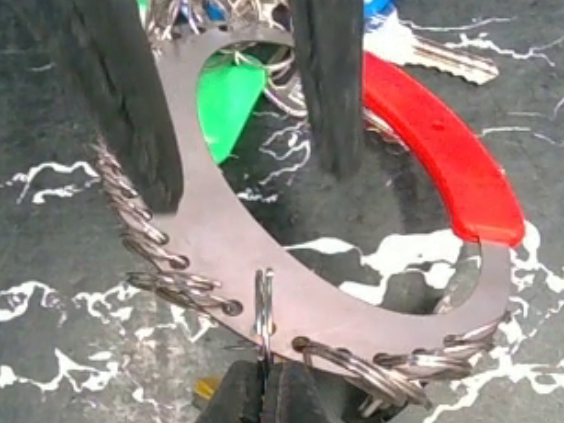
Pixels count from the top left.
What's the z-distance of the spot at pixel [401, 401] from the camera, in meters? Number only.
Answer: 0.154
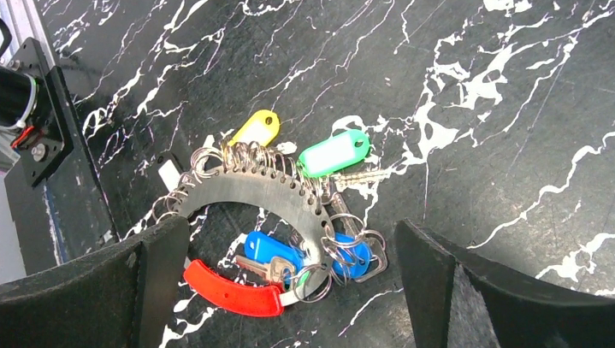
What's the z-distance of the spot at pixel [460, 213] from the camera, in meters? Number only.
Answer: 0.191
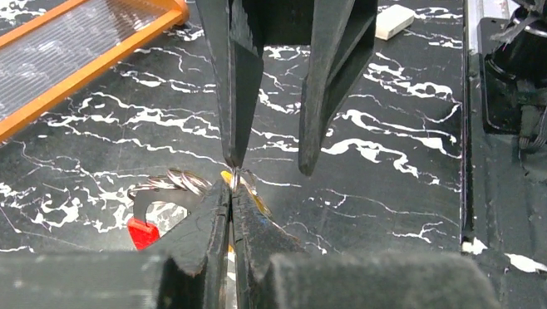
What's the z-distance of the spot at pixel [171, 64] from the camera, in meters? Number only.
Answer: 0.442
